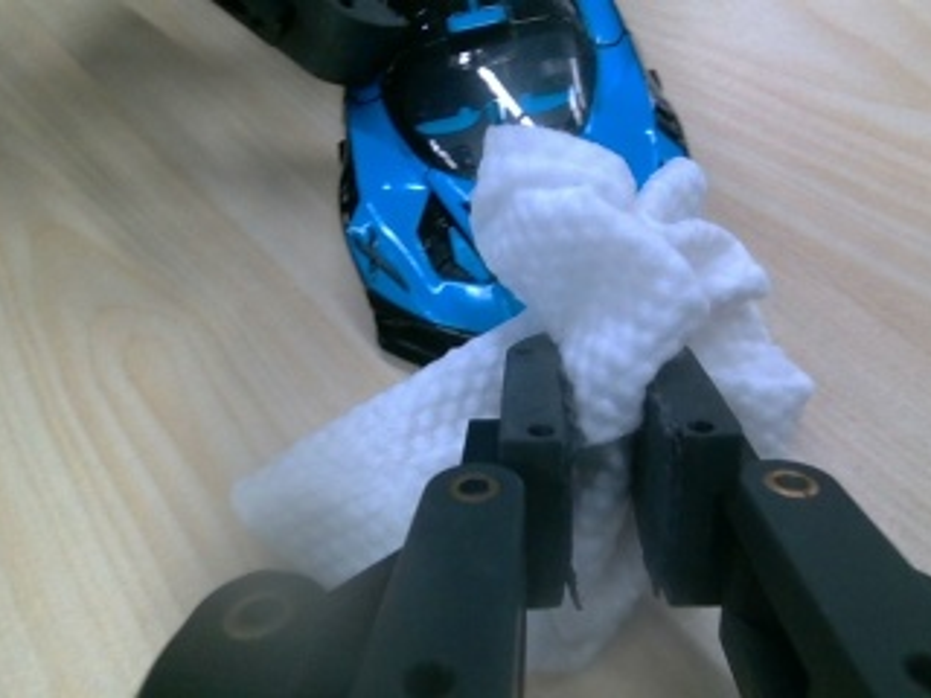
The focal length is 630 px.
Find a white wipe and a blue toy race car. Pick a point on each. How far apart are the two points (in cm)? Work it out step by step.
White wipe: pixel (638, 283), depth ~ 7.5 cm
Blue toy race car: pixel (449, 65), depth ~ 12.6 cm
Gap across the image ~ 5.7 cm
Depth gap = 12.6 - 7.5 = 5.1 cm
Distance = sqrt(gap across the image**2 + depth gap**2) = sqrt(5.7**2 + 5.1**2) = 7.6 cm
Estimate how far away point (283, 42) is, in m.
0.123
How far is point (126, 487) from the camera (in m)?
0.123
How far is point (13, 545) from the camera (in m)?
0.120
